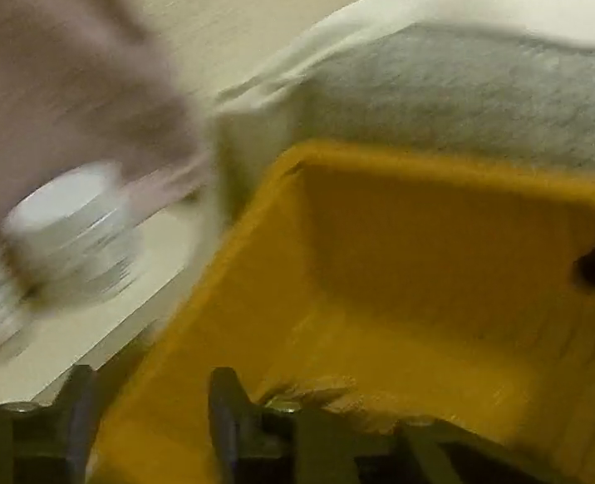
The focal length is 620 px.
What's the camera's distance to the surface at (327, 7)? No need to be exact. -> 62 cm.
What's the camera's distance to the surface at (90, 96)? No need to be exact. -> 36 cm.
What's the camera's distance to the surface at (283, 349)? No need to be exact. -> 37 cm.
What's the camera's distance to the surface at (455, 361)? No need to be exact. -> 32 cm.
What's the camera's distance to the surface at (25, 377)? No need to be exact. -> 29 cm.
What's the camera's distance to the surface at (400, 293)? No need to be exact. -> 36 cm.
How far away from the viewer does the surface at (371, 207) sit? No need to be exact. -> 35 cm.
